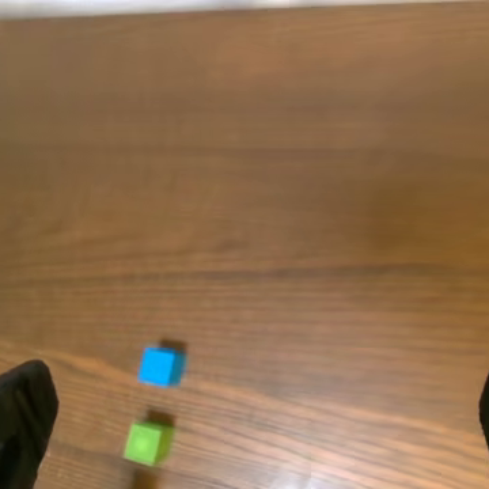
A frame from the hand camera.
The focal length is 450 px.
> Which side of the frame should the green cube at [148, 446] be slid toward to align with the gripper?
Right
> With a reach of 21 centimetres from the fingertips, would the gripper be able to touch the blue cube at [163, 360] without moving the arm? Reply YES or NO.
NO
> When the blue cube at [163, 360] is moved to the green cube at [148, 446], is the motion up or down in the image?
Down
